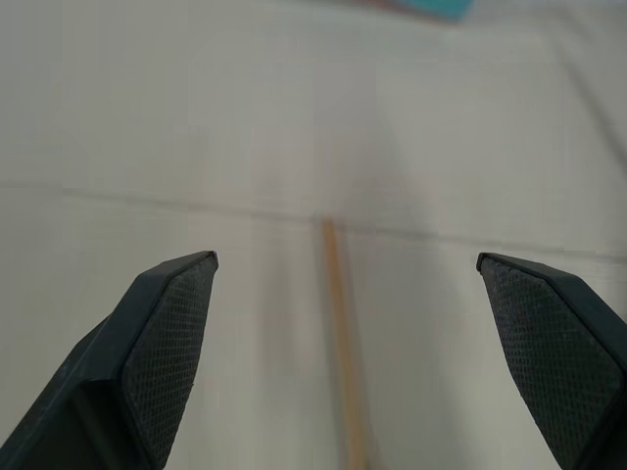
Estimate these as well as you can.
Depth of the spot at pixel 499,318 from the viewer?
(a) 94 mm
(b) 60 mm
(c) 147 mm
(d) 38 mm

a

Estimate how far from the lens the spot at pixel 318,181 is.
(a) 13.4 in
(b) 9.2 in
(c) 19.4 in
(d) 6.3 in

b

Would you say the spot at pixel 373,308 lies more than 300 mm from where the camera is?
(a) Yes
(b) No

b

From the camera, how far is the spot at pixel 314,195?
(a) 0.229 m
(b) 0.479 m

a

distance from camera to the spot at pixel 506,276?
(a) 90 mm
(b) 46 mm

a

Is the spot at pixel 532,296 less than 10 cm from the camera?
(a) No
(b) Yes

b

